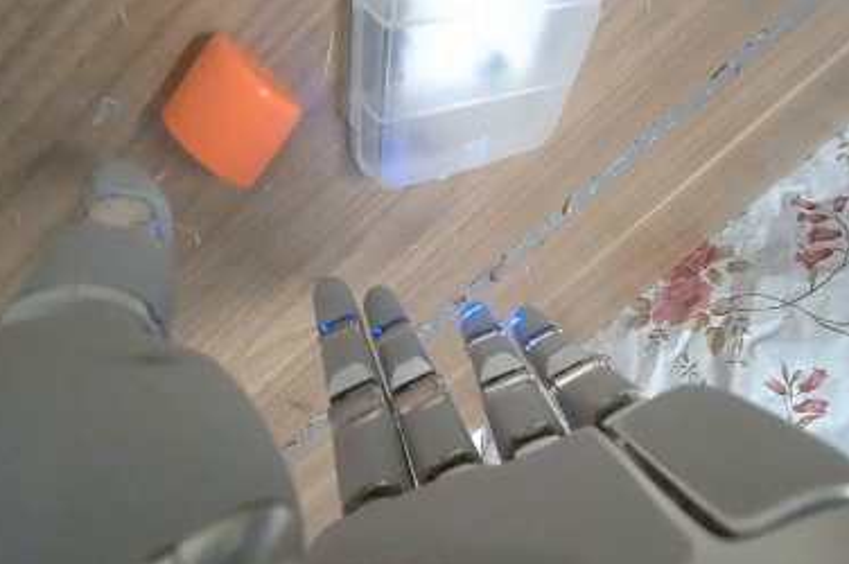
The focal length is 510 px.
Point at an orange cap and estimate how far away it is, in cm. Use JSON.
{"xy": [231, 113], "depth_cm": 12.5}
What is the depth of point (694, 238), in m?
0.486
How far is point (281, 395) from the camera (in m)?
0.278
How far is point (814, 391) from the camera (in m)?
0.434
